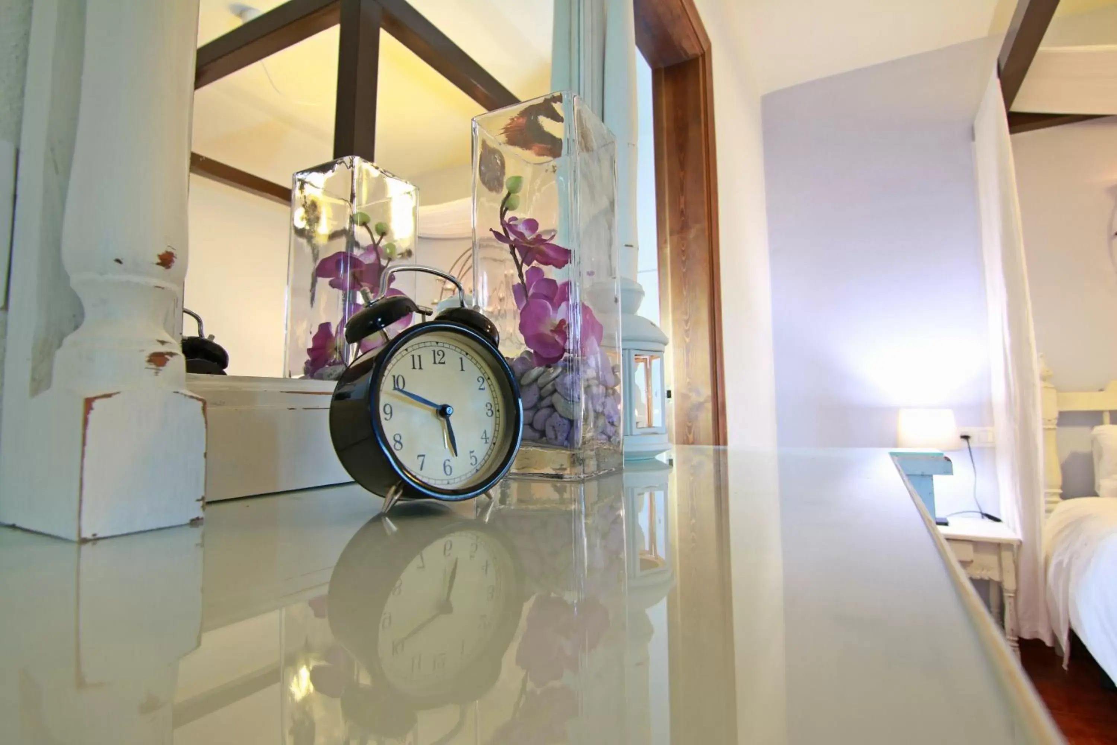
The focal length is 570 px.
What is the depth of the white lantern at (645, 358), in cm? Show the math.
Edge pixels: (635, 281), (639, 462)
Physical span: about 25.6 cm
Span in pixels = sqrt((639 - 635)^2 + (462 - 281)^2) = 181 px
Depth = focal length * physical span / span in pixels = 570 * 25.6 / 181 = 80.6 cm
